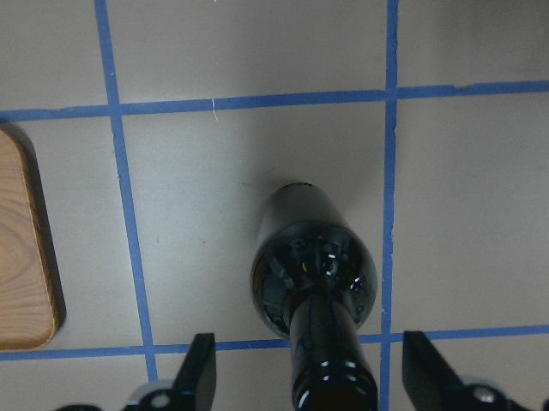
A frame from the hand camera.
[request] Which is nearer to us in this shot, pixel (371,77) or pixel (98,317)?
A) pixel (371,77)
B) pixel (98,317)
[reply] A
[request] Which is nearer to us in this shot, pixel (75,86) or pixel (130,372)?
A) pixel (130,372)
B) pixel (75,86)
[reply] B
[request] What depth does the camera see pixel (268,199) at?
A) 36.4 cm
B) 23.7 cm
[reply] A
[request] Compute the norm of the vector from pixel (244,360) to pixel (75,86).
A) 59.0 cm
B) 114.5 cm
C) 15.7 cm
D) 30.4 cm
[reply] D
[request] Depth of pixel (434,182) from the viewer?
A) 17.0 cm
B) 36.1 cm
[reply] B
